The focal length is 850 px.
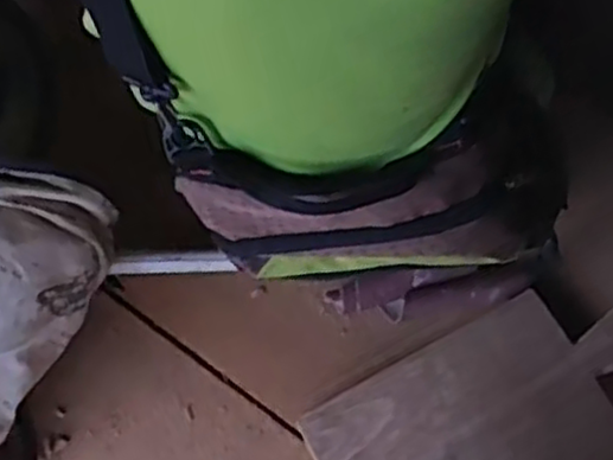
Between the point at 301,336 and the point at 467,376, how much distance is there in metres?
0.138

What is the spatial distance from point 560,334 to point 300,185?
0.881 ft

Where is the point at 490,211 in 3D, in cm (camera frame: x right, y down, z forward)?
(12.0, -1.2, 55.0)

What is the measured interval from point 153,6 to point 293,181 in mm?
143

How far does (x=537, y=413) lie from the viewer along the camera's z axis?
2.154 ft

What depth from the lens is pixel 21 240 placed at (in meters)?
0.584

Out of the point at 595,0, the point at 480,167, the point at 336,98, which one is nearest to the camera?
the point at 336,98

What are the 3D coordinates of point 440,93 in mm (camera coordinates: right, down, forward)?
(75, -77, 470)

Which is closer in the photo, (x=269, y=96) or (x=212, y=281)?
(x=269, y=96)

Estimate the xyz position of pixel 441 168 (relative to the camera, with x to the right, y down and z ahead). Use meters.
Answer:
(0.082, -0.037, 0.515)

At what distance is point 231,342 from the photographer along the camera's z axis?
0.705m

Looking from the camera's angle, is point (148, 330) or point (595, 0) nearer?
point (148, 330)

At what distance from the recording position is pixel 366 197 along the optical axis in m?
0.516

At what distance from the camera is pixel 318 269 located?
0.636m

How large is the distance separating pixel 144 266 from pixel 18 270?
14.0 centimetres

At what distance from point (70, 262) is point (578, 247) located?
39.6cm

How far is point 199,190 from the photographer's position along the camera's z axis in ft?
1.860

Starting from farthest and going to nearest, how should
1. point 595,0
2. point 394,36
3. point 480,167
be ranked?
point 595,0 → point 480,167 → point 394,36

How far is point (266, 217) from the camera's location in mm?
569

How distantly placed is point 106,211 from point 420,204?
24.4 cm

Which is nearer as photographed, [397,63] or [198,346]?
[397,63]

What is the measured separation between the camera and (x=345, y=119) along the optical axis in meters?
0.478

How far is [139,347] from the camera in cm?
70.7
